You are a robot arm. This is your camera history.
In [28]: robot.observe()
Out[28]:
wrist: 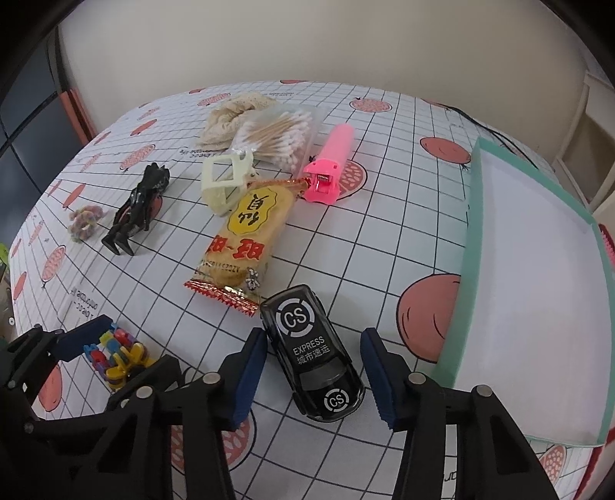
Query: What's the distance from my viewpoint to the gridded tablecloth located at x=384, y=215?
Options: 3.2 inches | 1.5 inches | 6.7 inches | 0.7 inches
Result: 6.7 inches
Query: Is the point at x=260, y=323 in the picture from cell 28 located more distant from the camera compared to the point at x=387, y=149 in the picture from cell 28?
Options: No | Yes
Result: No
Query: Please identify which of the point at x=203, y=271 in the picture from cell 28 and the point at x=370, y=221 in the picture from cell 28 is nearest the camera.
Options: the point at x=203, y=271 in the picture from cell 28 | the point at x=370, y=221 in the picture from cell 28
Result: the point at x=203, y=271 in the picture from cell 28
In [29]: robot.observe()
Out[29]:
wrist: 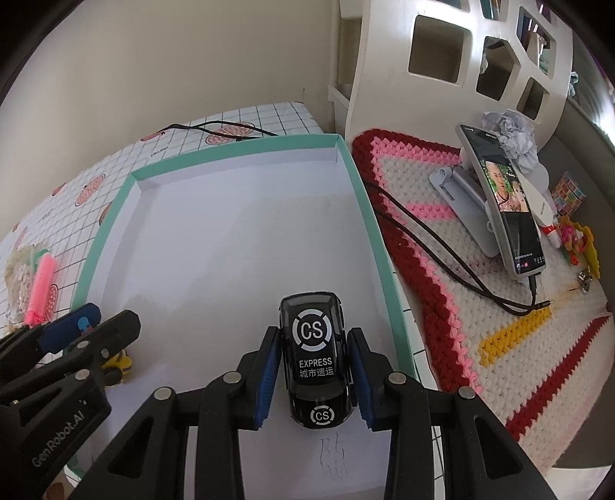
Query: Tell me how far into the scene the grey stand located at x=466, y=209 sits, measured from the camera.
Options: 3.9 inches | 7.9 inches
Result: 7.9 inches
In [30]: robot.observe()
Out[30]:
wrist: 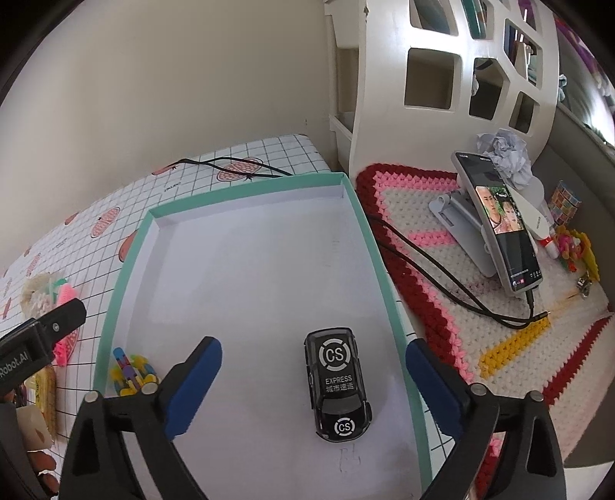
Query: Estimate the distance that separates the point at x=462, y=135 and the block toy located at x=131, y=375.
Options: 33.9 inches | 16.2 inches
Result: 16.2 inches
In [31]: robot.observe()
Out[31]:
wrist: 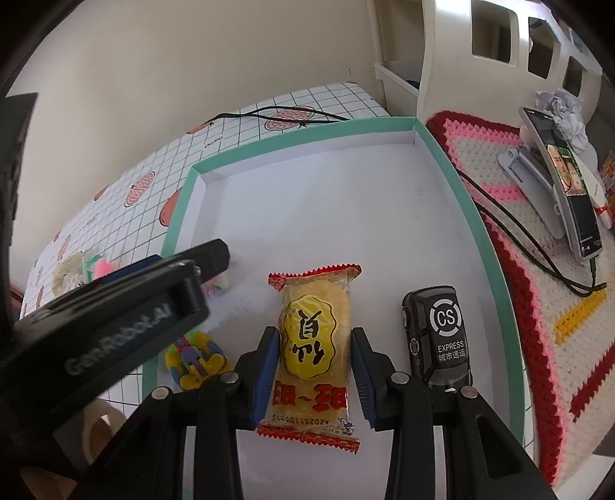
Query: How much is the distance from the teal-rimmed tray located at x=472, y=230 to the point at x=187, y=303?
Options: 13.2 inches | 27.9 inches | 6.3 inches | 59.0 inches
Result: 6.3 inches
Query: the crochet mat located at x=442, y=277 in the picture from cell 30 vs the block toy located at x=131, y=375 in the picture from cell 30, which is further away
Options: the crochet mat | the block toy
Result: the crochet mat
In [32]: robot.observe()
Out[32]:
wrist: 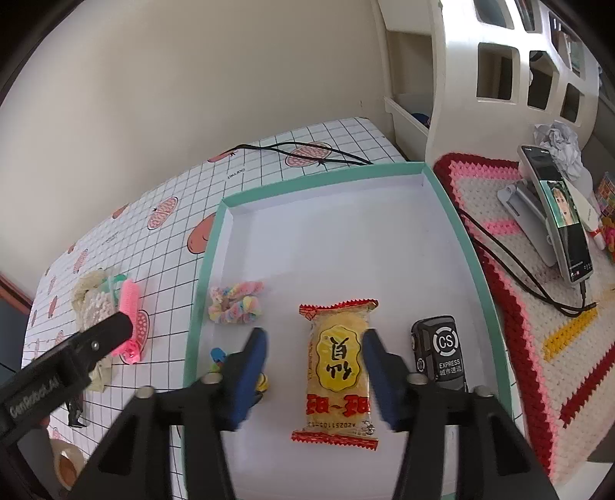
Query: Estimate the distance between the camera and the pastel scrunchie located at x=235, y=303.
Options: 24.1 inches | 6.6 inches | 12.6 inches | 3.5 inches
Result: 6.6 inches
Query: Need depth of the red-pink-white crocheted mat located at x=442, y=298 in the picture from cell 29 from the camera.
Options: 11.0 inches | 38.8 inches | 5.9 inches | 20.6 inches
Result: 5.9 inches
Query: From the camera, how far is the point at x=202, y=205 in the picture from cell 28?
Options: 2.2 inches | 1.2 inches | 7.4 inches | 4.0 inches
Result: 7.4 inches
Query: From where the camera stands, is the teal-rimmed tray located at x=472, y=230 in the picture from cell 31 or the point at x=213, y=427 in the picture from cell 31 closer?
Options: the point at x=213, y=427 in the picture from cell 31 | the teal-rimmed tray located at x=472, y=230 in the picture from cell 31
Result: the point at x=213, y=427 in the picture from cell 31
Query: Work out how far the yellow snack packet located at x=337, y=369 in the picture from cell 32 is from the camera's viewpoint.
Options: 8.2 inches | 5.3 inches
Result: 5.3 inches
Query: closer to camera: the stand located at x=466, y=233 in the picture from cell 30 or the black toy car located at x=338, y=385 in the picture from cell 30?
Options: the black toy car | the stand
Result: the black toy car
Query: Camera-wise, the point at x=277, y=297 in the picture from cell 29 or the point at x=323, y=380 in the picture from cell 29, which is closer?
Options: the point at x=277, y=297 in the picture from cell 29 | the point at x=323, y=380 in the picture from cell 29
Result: the point at x=323, y=380 in the picture from cell 29
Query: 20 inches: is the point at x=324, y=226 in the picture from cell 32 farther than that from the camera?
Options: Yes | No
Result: No
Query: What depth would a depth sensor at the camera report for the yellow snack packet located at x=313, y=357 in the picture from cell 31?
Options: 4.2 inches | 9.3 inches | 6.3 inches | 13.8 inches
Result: 4.2 inches
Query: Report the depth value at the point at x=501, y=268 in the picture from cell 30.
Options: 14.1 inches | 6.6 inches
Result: 6.6 inches
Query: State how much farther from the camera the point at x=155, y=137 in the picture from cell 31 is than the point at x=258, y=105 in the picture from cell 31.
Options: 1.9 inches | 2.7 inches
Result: 2.7 inches
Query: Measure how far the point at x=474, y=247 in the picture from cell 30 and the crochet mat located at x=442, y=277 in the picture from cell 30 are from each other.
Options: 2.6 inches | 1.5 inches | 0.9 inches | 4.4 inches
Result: 2.6 inches
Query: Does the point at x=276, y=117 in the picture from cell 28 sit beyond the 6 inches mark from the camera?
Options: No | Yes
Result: Yes
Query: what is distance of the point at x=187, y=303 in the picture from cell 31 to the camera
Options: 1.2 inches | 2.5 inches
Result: 2.5 inches
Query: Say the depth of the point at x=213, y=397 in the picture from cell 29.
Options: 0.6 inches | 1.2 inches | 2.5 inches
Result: 2.5 inches
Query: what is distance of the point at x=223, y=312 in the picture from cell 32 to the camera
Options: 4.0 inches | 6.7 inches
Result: 6.7 inches
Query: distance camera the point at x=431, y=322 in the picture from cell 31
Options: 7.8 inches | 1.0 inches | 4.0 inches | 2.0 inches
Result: 4.0 inches
